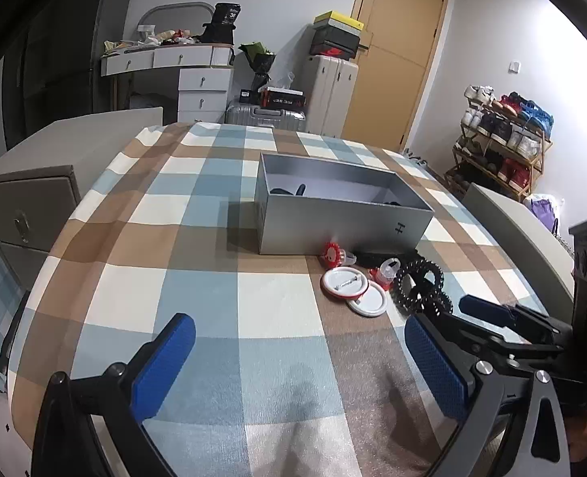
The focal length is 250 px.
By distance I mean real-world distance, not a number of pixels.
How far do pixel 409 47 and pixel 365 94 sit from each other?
0.700 metres

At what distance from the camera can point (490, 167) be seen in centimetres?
113.4

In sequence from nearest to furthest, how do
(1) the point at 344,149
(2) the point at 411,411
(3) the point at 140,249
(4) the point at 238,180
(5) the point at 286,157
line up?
(2) the point at 411,411
(3) the point at 140,249
(5) the point at 286,157
(4) the point at 238,180
(1) the point at 344,149

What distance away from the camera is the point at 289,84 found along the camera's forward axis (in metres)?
1.463

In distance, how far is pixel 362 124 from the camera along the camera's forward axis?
6.947 feet

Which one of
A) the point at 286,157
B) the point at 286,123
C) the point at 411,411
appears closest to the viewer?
the point at 411,411

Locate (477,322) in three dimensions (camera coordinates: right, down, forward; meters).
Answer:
(0.197, 0.088, 0.202)

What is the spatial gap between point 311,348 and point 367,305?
67 mm

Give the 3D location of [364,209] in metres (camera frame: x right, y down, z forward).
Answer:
(0.065, -0.027, 0.222)

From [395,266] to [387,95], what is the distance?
7.640 feet

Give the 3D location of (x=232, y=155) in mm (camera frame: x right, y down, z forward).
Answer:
(-106, -145, 408)

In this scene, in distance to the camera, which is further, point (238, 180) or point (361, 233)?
point (238, 180)

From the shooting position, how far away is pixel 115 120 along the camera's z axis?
0.392 meters

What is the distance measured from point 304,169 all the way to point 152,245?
189mm

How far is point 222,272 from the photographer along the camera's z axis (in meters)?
0.204

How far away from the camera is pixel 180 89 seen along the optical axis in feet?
4.182

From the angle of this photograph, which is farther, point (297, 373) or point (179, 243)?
point (179, 243)

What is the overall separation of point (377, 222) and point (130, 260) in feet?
0.773

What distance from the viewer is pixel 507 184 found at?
1.019 meters

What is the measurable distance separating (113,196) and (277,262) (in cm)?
23.3

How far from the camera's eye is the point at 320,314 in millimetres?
189

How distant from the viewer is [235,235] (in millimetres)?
244
